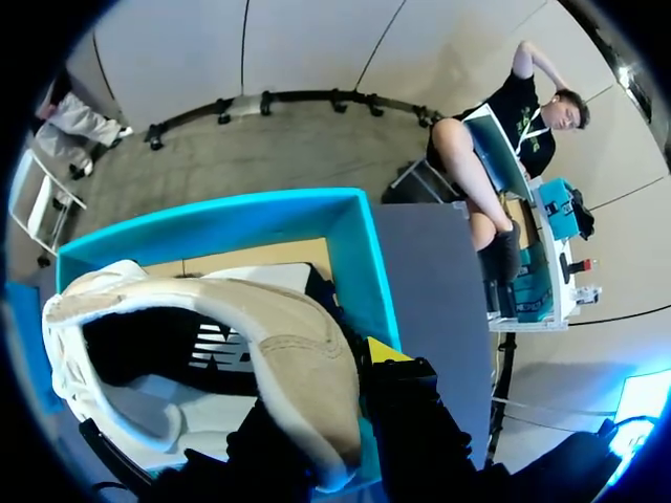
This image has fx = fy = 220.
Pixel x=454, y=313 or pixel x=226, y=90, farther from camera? Pixel x=226, y=90
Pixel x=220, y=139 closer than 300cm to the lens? Yep
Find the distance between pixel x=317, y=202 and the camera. 19.2cm
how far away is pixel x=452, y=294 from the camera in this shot 38.2cm
